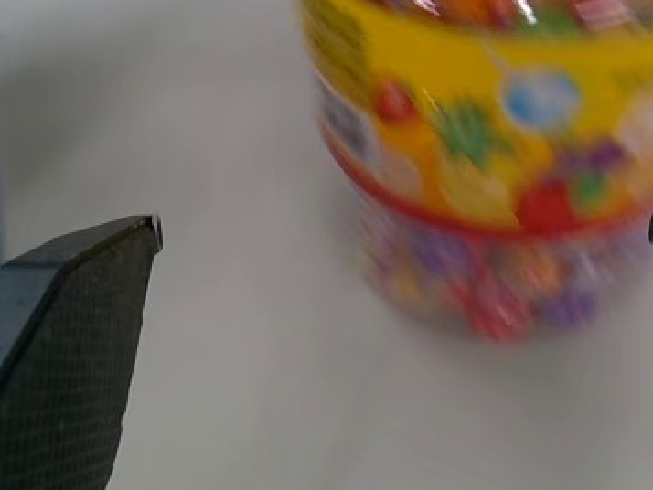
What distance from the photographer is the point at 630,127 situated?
0.169 m

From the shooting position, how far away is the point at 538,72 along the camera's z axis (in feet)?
0.512

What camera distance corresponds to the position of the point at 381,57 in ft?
0.574

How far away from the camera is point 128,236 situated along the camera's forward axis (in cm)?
9.2

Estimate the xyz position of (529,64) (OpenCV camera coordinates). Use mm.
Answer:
(45, -40, 155)

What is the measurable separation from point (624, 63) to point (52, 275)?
0.131 metres

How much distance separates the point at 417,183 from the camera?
201 mm

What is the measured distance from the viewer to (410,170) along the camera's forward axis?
0.199 meters

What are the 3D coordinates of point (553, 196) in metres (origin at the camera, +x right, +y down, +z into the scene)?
(0.060, -0.013, 0.187)

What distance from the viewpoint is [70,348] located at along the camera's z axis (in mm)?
74

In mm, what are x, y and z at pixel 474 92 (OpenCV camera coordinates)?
(34, -36, 164)

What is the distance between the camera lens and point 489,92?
163mm

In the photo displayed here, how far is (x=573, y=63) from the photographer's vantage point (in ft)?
0.504
